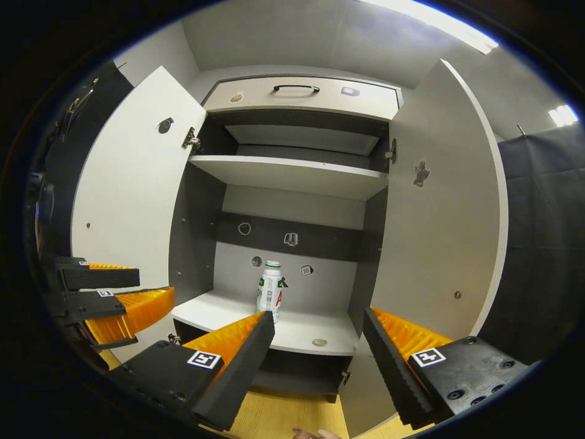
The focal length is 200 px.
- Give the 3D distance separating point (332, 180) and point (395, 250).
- ~24.4 cm
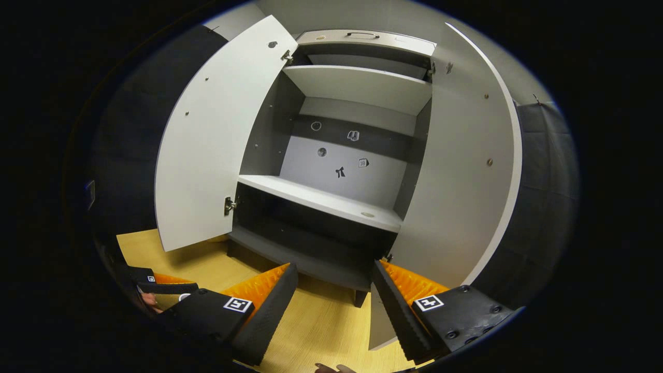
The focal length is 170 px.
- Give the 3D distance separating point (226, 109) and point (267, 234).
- ~48.8 cm
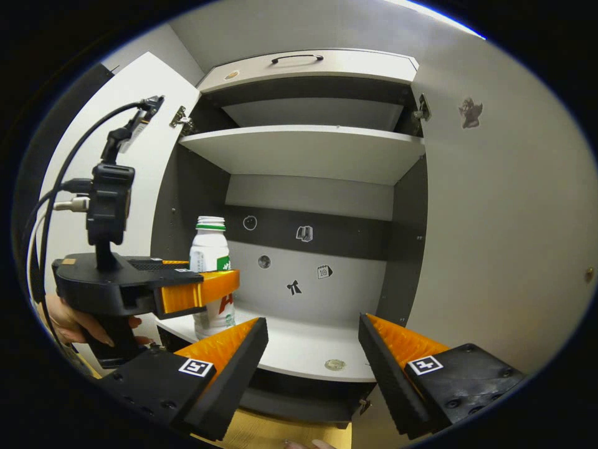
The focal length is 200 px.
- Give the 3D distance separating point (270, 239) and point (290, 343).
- ~30.2 cm
